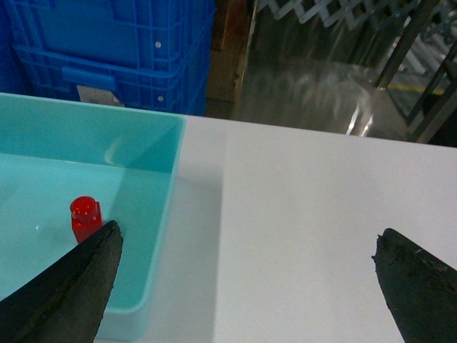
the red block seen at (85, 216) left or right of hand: left
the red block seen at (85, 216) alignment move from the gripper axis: left 149 millimetres; down 139 millimetres
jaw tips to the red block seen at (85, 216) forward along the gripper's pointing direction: 175 millimetres
